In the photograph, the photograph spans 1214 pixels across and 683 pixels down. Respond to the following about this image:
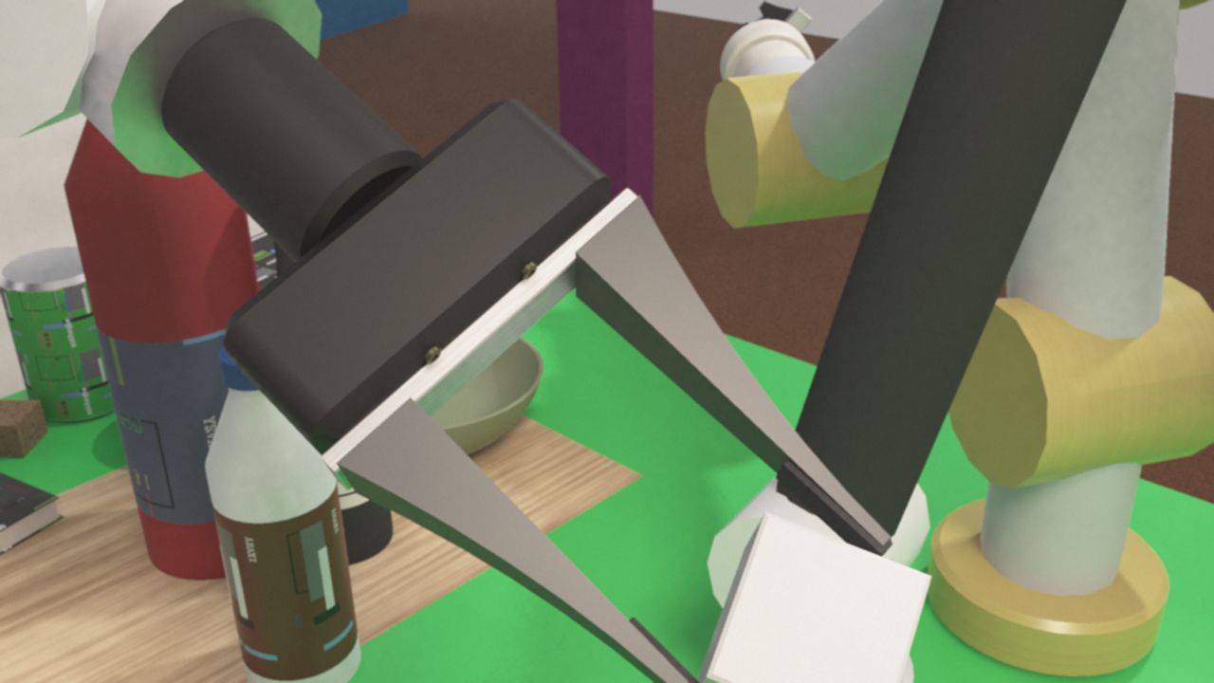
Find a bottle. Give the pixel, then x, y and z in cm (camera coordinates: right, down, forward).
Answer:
(280, 543), at (-15.4, 9.5, 56.7)

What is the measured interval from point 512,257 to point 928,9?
14.64 inches

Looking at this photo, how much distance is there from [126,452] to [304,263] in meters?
0.424

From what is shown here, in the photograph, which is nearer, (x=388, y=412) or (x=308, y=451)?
(x=388, y=412)

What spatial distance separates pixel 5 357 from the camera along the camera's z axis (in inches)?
46.41

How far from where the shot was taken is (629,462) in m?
0.809

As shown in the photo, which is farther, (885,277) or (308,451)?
(308,451)

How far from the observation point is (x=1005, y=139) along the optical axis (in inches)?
16.20

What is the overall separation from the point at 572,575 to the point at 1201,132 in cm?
442.6

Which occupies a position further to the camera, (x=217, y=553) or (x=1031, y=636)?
(x=217, y=553)

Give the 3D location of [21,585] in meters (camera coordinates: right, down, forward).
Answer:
(-0.340, 0.142, 0.700)

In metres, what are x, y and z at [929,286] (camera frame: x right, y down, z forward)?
(0.120, -0.020, 0.446)

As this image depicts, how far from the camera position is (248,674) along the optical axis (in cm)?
61.6

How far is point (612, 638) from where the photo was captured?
0.286m

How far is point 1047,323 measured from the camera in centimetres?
56.6

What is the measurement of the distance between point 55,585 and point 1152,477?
204.8 centimetres

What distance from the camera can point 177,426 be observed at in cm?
65.5

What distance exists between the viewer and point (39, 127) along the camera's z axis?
1.131 ft
